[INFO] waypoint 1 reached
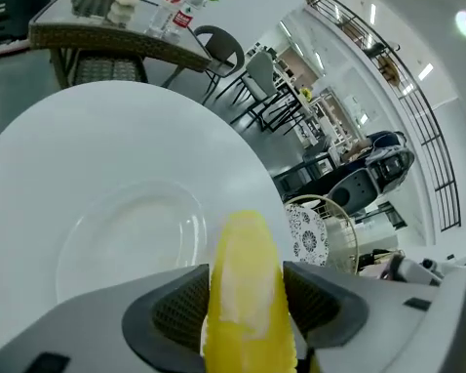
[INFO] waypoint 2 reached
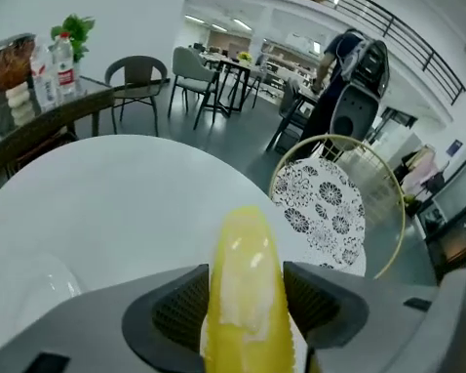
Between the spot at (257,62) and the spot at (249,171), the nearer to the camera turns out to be the spot at (249,171).
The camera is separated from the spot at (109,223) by 14 cm.
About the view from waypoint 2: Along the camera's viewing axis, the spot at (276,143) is 179 cm out.
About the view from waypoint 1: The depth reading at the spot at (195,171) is 23 cm.
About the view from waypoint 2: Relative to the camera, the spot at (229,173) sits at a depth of 24 cm.
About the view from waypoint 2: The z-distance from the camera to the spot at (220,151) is 146 cm.
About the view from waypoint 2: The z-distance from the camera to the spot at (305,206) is 46 cm.
